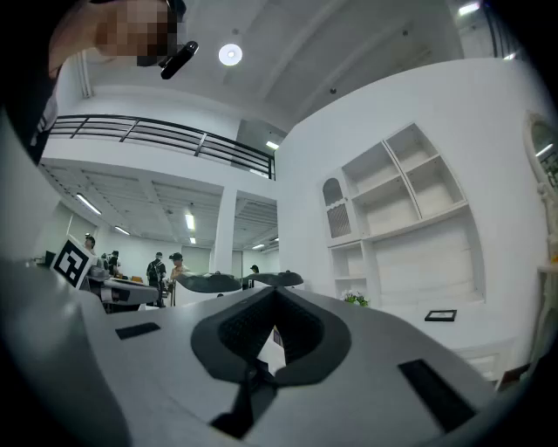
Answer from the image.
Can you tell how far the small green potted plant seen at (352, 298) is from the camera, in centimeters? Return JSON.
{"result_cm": 63.9}

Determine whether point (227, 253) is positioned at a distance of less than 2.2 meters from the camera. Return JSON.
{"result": true}

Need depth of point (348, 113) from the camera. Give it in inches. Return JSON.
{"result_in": 49.8}

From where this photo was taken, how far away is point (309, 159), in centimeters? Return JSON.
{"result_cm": 183.0}

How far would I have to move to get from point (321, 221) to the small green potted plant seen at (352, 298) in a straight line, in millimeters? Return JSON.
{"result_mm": 950}

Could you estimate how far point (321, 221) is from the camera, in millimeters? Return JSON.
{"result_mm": 1477}

